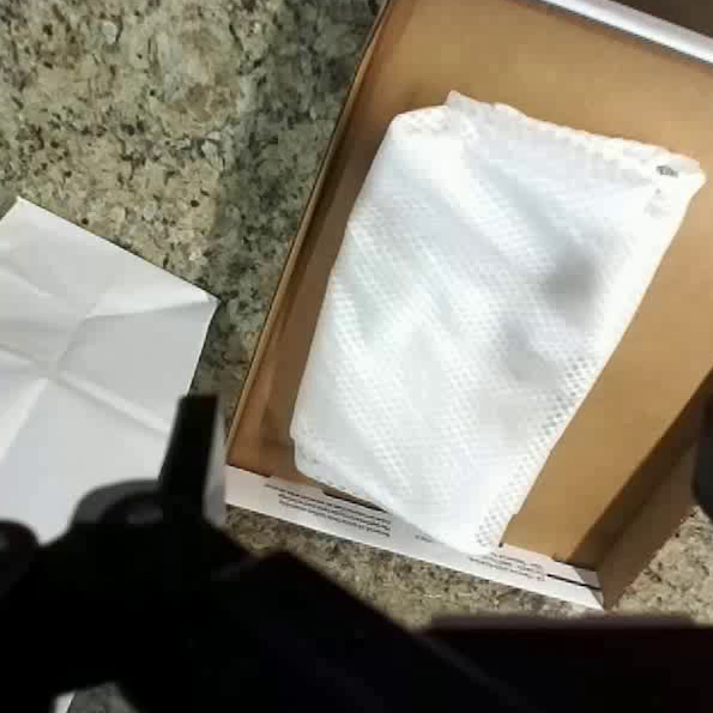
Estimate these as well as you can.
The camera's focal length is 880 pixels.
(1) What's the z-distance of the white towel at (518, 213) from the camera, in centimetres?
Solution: Close to 48.1 centimetres.
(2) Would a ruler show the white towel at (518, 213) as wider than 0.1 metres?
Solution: yes
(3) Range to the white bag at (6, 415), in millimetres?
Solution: Roughly 429 millimetres.
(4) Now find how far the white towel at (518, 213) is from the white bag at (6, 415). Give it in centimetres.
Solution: Roughly 28.8 centimetres.
